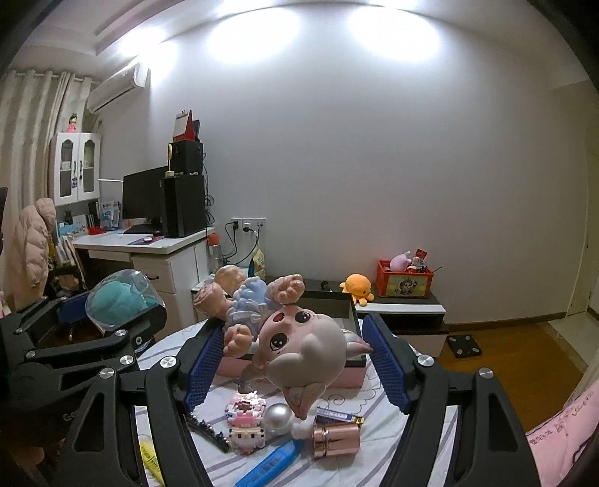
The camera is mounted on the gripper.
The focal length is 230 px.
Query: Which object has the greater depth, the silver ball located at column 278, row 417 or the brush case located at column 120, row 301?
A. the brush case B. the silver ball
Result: B
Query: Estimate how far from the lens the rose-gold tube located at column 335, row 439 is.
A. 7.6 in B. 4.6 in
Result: A
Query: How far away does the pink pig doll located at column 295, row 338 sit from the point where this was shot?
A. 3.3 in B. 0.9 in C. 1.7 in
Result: A
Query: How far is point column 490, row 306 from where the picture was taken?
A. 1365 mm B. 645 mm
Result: A
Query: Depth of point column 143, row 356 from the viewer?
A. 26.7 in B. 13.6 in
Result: B
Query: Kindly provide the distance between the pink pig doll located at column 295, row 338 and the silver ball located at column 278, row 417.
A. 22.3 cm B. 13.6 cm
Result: A
